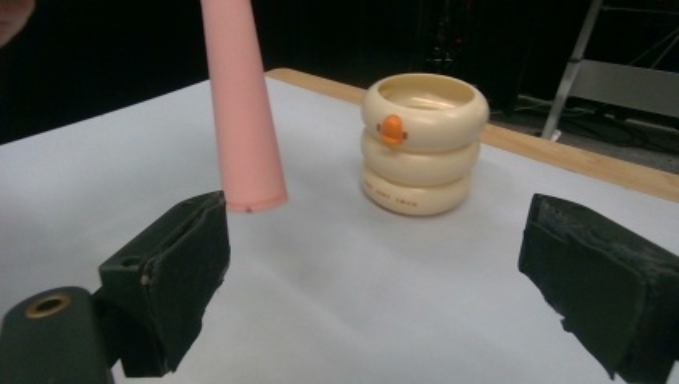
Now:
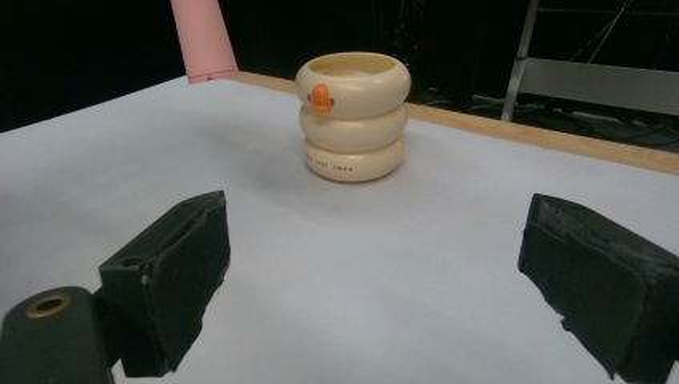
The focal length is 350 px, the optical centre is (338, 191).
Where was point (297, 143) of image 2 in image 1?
[354, 164]
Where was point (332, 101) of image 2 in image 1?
[405, 135]
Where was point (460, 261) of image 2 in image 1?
[537, 325]
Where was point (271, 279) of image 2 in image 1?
[332, 327]
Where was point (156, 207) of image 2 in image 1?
hidden
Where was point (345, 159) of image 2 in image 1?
[408, 192]
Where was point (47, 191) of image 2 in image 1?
[103, 199]
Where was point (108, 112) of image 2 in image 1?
[158, 111]
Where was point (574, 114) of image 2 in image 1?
[627, 122]
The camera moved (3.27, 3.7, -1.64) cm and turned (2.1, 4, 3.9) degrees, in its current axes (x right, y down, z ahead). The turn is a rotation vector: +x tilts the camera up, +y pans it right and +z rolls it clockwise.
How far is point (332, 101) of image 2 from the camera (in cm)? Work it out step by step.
Same point in image 1: (405, 135)
Lens distortion: small
Without the rotation = (405, 135) rotated by (-2.1, -4, -3.9) degrees = (376, 145)
Disparity in x = 376 - 332 = 44 px
Pixels from centre = 376 - 338 = 38 px
Depth = (focal length * move right - pixels from centre * move ahead) / disparity = (350 * 3.27 - 38 * (-1.64)) / 44 = (1144.5 - (-62.32)) / 44 = 1206.82 / 44 = 27.4 cm
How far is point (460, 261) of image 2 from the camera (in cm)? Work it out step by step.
Same point in image 1: (537, 325)
Lens distortion: small
Without the rotation = (537, 325) rotated by (-2.1, -4, -3.9) degrees = (517, 322)
Disparity in y = 322 - 261 = 61 px
Pixels from centre = 322 - 191 = 131 px
Depth = (focal length * move down - pixels from centre * move ahead) / disparity = (350 * 3.7 - 131 * (-1.64)) / 61 = (1295 - (-214.84)) / 61 = 1509.84 / 61 = 24.8 cm
